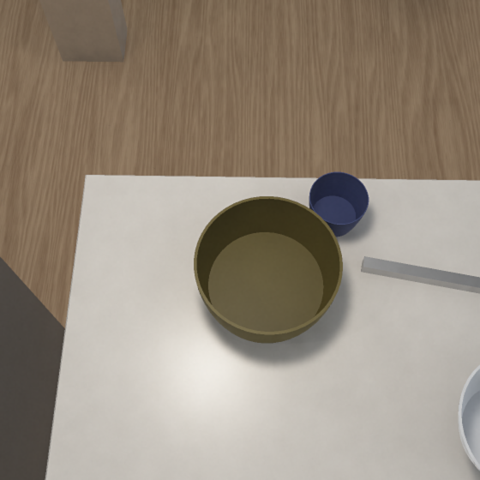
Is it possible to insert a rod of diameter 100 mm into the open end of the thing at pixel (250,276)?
Yes.
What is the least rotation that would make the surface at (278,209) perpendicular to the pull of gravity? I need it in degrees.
85
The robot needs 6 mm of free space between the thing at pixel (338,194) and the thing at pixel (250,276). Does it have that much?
Yes.
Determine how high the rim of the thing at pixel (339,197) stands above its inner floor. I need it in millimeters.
53
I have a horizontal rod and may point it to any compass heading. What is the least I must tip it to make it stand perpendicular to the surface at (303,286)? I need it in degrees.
90
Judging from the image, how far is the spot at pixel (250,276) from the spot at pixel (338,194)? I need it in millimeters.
175
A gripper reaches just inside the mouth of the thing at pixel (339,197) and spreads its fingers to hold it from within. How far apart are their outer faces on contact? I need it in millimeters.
77
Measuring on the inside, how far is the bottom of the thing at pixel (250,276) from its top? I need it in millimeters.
80
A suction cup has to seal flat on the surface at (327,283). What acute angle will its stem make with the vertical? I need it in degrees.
77
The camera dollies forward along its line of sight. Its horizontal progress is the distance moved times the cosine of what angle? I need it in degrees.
66
